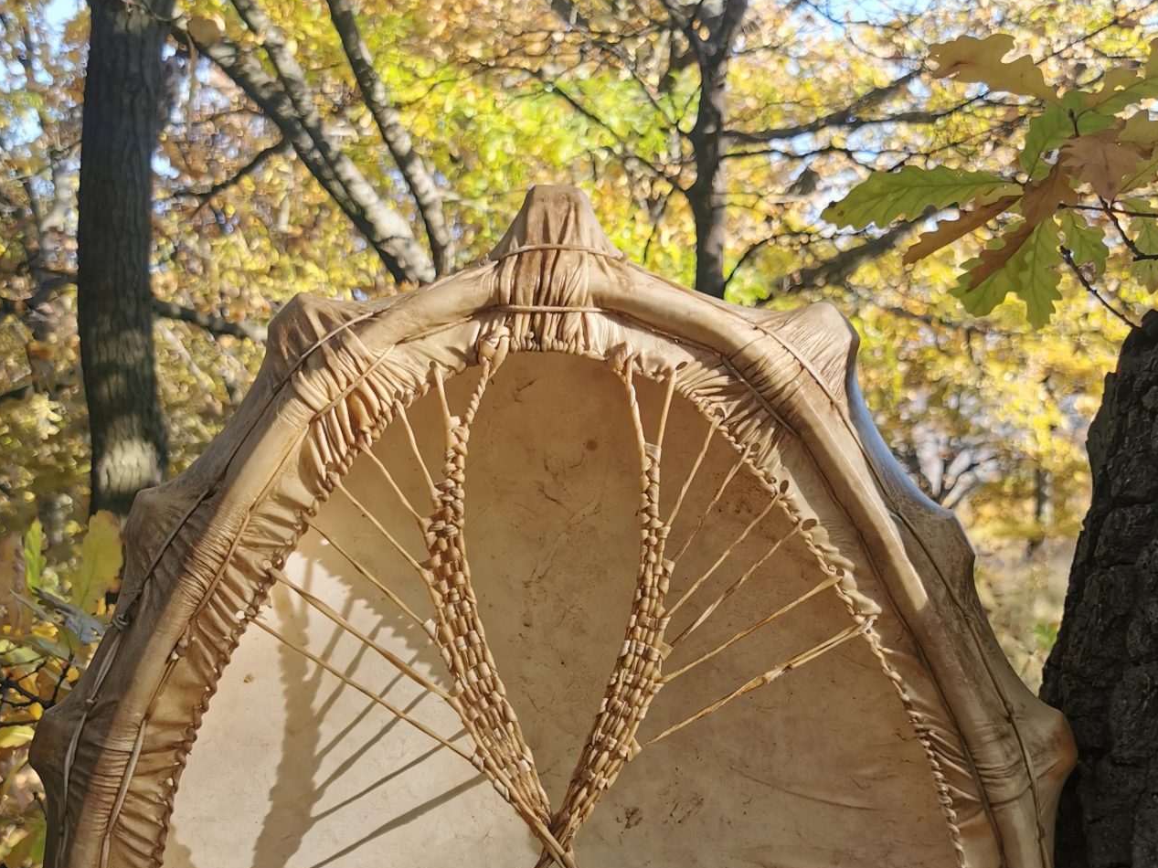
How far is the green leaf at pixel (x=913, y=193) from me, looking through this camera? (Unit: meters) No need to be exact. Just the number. 0.73
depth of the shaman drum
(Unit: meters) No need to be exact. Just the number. 0.82
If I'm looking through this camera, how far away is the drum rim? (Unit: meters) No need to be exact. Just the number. 0.63
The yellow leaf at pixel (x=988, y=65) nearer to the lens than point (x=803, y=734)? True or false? true
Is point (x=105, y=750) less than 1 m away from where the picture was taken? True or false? true
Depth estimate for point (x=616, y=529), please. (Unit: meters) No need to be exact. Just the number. 0.89
